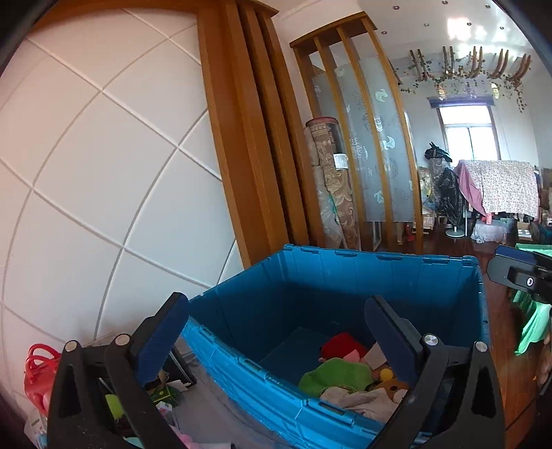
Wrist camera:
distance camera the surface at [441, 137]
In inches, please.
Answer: It's about 103.0 inches away.
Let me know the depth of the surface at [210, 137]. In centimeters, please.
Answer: Depth: 80.3 centimeters.
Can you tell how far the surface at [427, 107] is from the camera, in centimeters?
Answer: I'd estimate 252.5 centimeters.
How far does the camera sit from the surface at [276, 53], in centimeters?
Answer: 84.1 centimeters, roughly.
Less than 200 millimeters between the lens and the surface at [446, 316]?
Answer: no
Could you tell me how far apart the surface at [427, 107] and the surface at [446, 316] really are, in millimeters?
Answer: Roughly 4001 millimeters in a straight line.
